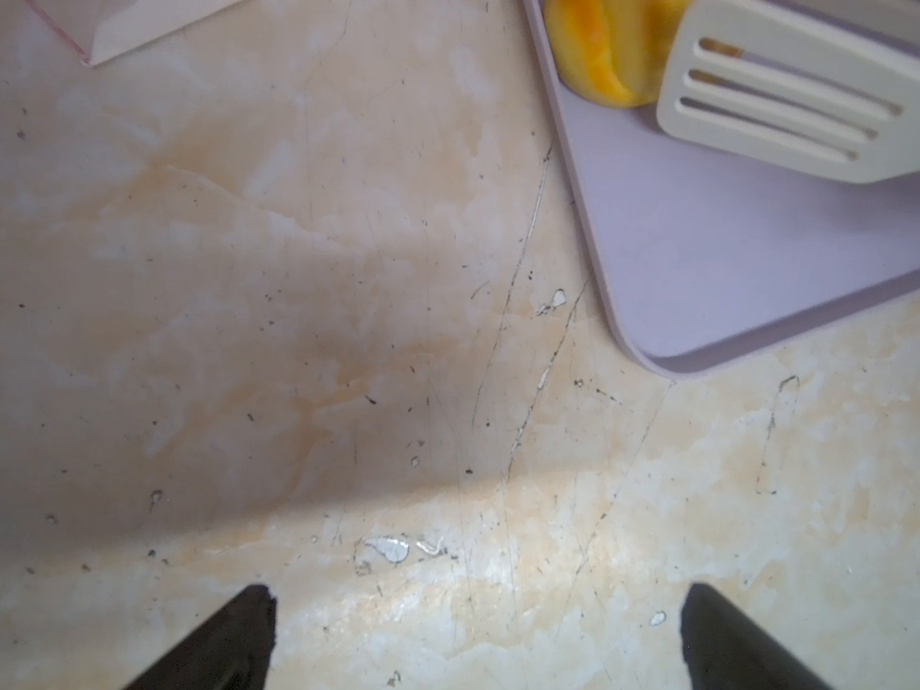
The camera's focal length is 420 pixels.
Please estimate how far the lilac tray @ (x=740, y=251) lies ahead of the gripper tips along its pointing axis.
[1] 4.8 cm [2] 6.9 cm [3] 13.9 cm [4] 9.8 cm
3
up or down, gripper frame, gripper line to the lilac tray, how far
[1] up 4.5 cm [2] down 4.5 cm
1
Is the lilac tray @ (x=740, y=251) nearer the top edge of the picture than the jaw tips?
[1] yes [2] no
1
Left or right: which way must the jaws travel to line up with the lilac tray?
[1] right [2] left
1
